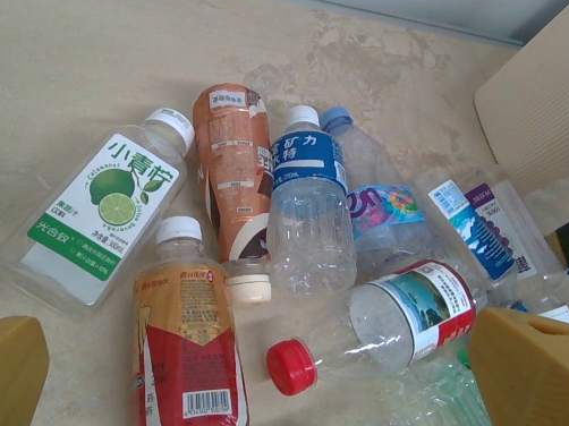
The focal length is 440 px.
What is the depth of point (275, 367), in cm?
28.0
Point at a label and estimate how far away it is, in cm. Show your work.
Pixel: (93, 223)
Opposite edges: (71, 182), (143, 229)
Size in pixels = √((143 - 71)² + (229 - 182)²) = 86 px
Physical size ≈ 5.3 cm
Distance = focal length · physical size / size in pixels = 440 · 5.3 / 86 = 27.1 cm
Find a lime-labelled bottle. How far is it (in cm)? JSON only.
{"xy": [66, 256], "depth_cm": 24.6}
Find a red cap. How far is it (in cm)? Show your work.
Pixel: (290, 364)
Opposite edges: (271, 376), (311, 356)
Size in pixels = √((311 - 271)² + (376 - 356)²) = 45 px
Physical size ≈ 3.0 cm
Distance = focal length · physical size / size in pixels = 440 · 3.0 / 45 = 29.3 cm
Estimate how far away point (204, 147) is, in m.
0.330
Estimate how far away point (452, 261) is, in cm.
35.1
